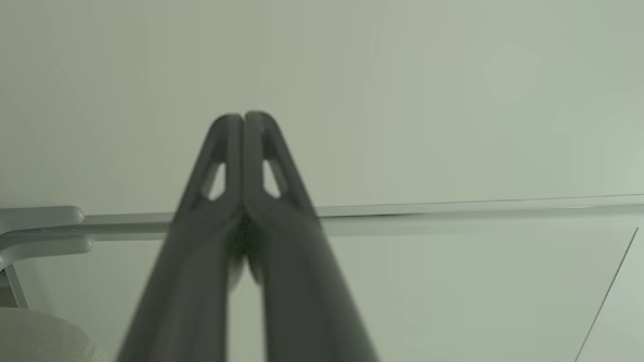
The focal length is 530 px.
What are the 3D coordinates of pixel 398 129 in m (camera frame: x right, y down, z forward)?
(0.119, -0.082, 0.841)

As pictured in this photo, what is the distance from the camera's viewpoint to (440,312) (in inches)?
45.98

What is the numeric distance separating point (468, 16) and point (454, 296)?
2.011ft

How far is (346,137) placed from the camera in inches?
33.11

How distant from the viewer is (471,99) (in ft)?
2.665

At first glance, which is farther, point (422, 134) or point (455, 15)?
point (422, 134)

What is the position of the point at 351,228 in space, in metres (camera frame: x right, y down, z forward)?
(0.051, 0.080, 0.978)

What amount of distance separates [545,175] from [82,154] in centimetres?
76.2

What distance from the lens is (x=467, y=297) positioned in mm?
1139

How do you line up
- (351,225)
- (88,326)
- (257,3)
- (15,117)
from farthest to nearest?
(88,326)
(351,225)
(15,117)
(257,3)

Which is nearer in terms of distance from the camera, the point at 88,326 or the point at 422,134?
the point at 422,134

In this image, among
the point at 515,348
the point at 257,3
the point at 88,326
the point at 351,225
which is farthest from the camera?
the point at 515,348

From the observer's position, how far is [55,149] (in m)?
0.792

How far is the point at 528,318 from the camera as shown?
120.2cm

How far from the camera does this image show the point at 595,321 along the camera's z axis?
47.80 inches

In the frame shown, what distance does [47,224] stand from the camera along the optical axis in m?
0.896

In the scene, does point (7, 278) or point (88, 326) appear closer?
point (7, 278)

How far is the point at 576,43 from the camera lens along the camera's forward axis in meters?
0.762

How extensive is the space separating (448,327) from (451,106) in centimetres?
57.1

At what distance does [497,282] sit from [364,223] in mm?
315

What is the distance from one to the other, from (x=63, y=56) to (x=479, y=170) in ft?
2.219

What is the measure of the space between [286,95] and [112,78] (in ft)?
0.834

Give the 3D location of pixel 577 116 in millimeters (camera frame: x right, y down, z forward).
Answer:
(393, -103, 858)
